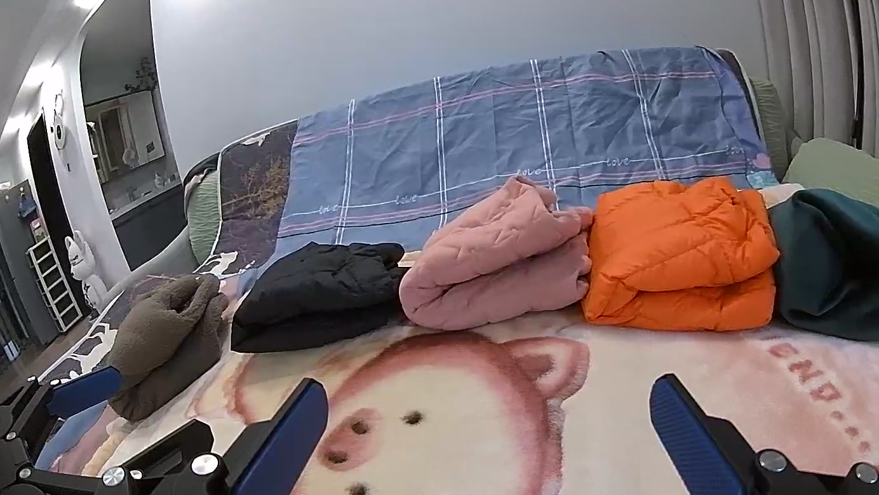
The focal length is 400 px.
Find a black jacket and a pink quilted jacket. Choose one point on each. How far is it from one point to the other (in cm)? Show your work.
Black jacket: pixel (320, 294), depth ≈ 43.8 cm
Pink quilted jacket: pixel (504, 265), depth ≈ 43.3 cm
Gap in the image plane ≈ 22.0 cm
Depth gap = 43.8 - 43.3 = 0.5 cm
Straight-line distance = sqrt(gap in the image plane^2 + depth gap^2) = sqrt(22.0^2 + 0.5^2) = 22.0 cm
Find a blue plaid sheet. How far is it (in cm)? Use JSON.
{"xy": [530, 135], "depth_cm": 107.8}
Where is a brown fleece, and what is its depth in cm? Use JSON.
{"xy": [171, 335], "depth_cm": 43.8}
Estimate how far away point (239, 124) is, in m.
1.365
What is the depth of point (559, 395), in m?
0.335
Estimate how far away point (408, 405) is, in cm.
36.0
